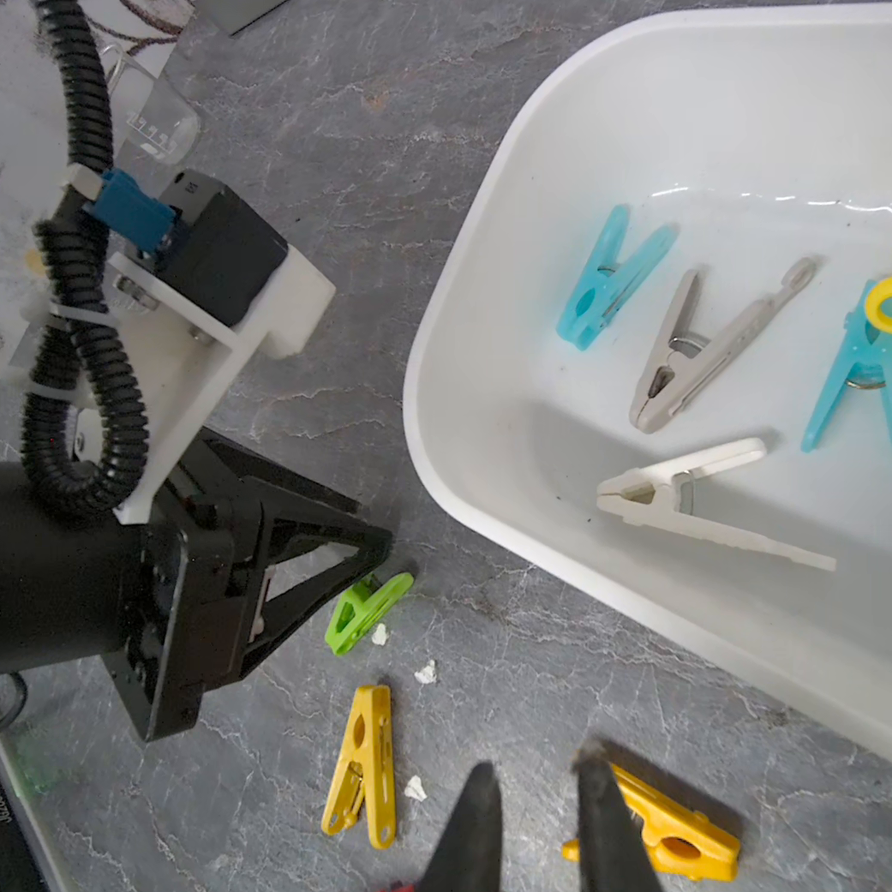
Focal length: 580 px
Would moving the green clothespin at (368,610) rightward in the camera view bring it horizontally closer to the yellow clothespin at (671,840)? Answer: Yes
Cutting the photo along a vertical line between the yellow clothespin at (671,840) and the green clothespin at (368,610), which half, left or right, would the green clothespin at (368,610) end up in? Answer: Left
